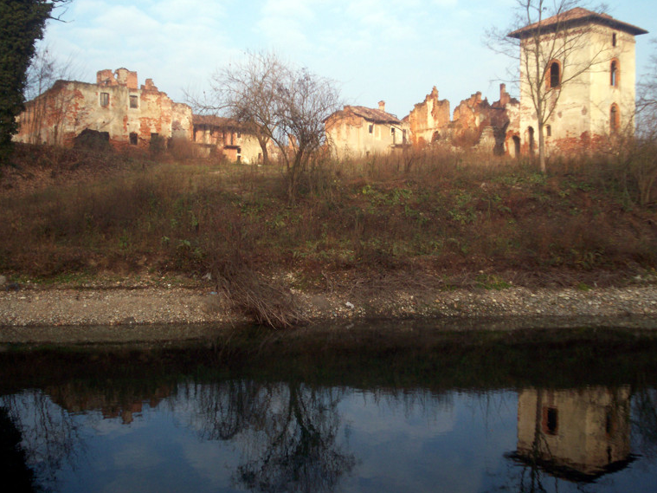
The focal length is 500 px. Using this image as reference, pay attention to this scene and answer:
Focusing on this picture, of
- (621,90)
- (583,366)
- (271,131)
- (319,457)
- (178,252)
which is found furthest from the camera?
(621,90)

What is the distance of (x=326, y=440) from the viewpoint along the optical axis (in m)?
7.07

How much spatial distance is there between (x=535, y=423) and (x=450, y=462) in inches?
75.8

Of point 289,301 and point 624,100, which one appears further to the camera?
point 624,100

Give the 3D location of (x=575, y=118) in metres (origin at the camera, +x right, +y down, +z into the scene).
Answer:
(14.39, -7.47, 29.27)

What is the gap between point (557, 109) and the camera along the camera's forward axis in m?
30.2

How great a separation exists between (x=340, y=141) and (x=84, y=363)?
36.2m

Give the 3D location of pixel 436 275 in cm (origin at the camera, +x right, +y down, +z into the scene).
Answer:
(338, 92, 1563)

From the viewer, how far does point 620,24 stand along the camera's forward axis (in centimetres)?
2994

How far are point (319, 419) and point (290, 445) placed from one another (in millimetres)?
892

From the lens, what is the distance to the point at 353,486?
227 inches

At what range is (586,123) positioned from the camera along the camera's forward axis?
2880cm

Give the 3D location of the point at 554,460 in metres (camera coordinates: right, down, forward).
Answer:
(2.88, 2.73, 6.42)

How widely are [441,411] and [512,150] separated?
28399 mm

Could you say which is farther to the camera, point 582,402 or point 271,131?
point 271,131

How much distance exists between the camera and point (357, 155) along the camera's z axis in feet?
89.9

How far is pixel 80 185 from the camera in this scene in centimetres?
2183

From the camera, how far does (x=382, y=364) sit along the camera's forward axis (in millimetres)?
10329

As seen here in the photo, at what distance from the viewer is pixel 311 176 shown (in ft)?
68.8

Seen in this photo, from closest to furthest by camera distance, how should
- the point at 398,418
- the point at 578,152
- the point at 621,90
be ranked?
the point at 398,418 < the point at 578,152 < the point at 621,90

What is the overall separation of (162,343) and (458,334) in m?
7.22

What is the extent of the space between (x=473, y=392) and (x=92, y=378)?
700 cm

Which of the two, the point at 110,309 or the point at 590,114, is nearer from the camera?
the point at 110,309
